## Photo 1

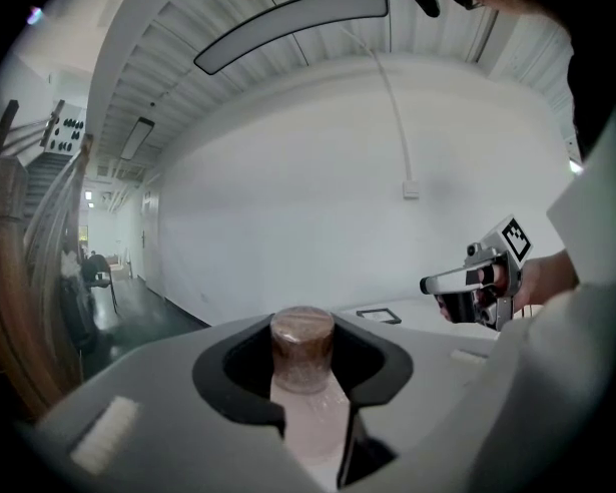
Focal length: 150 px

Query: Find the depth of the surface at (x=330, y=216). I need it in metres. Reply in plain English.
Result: Estimated at 0.907 meters.
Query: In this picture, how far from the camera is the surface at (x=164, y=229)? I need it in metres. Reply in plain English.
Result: Maybe 1.715 meters.
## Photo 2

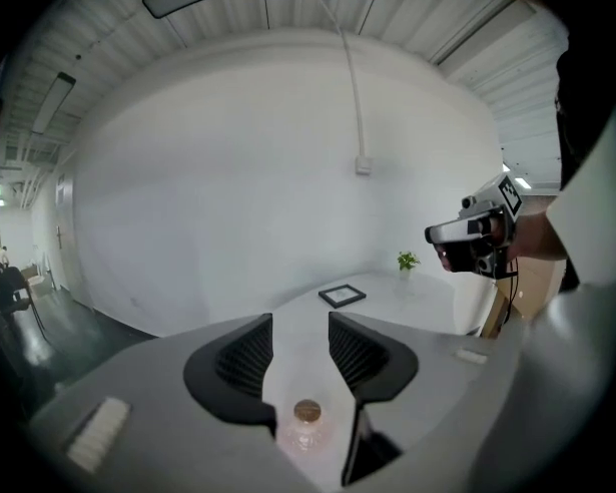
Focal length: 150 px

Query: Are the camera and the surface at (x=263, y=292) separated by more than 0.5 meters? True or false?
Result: True
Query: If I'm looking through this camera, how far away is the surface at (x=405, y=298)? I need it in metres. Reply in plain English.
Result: Maybe 0.552 meters.
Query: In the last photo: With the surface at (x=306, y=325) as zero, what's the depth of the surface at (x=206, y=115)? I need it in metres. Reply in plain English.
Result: My estimate is 0.206 meters.
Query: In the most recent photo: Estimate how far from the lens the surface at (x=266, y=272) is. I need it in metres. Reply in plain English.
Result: The depth is 0.841 meters.
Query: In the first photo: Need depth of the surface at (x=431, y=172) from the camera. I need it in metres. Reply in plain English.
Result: Estimated at 0.684 meters.
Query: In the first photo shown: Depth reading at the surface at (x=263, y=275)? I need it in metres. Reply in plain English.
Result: It's about 1.104 meters away.
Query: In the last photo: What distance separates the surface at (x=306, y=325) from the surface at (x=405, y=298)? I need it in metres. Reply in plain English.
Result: I get 0.423 meters.
